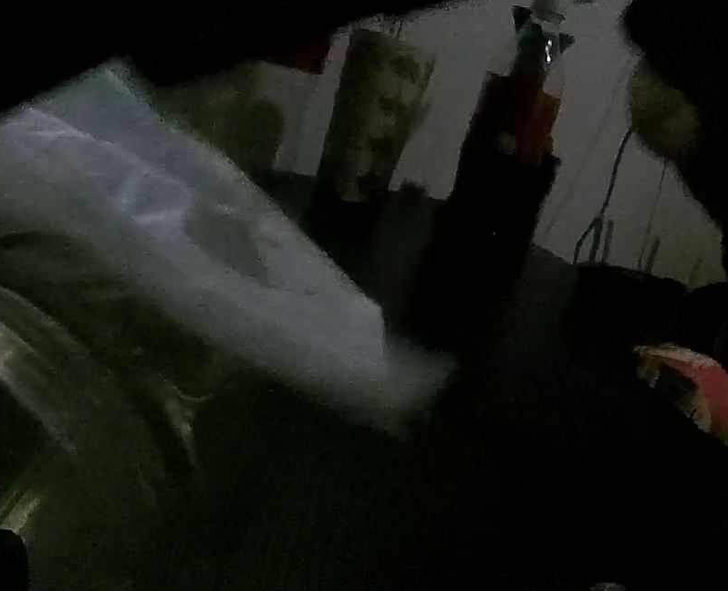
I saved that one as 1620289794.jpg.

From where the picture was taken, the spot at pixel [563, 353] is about 50.8 cm away.
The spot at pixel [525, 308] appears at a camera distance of 58.2 cm.
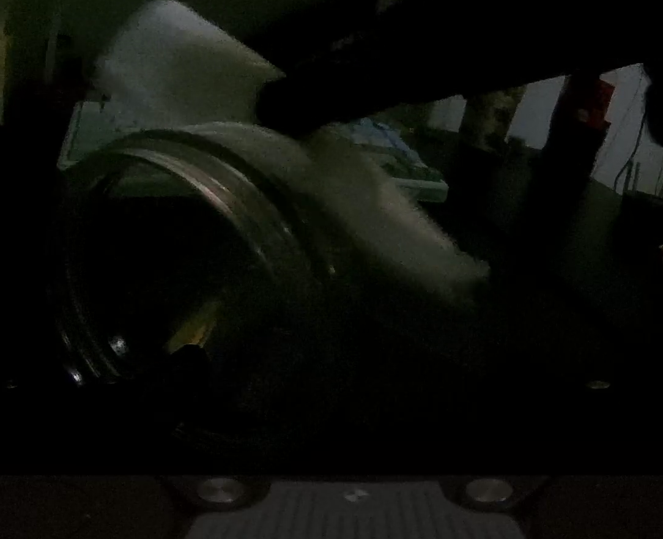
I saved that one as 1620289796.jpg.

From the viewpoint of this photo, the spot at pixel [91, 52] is 46.6 cm away.
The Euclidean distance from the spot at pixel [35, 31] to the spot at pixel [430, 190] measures 49.5 cm.
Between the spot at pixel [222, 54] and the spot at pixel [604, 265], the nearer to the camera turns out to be the spot at pixel [222, 54].
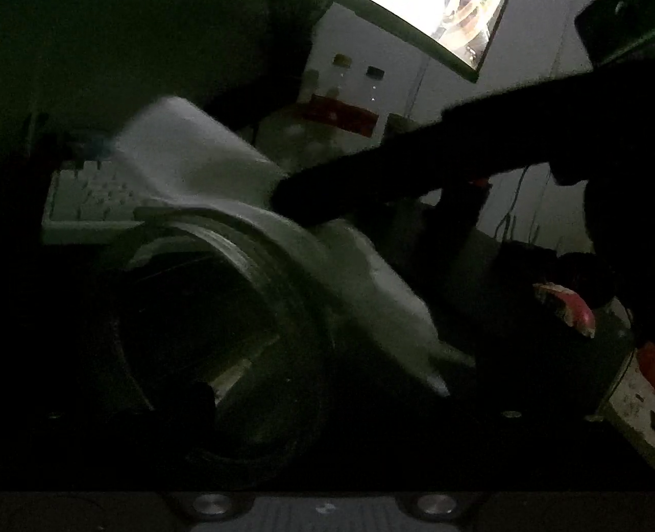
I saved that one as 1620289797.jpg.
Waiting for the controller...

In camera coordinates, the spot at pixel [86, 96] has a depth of 44.7 cm.
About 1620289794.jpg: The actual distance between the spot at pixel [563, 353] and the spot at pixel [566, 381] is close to 5.6 cm.
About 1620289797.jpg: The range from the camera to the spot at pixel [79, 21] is 38.6 cm.
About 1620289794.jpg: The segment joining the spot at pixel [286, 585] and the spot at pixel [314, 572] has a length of 1.3 cm.
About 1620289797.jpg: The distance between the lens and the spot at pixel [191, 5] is 47.3 cm.
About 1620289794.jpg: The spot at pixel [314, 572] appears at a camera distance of 20.7 cm.
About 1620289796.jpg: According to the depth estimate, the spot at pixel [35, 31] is 41.7 cm from the camera.
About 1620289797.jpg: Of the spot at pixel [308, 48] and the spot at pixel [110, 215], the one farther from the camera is the spot at pixel [308, 48].
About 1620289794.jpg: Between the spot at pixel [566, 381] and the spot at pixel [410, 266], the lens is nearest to the spot at pixel [566, 381].
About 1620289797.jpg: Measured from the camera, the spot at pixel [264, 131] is 63.8 cm away.
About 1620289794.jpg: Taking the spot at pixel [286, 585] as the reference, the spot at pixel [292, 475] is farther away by 5.5 cm.
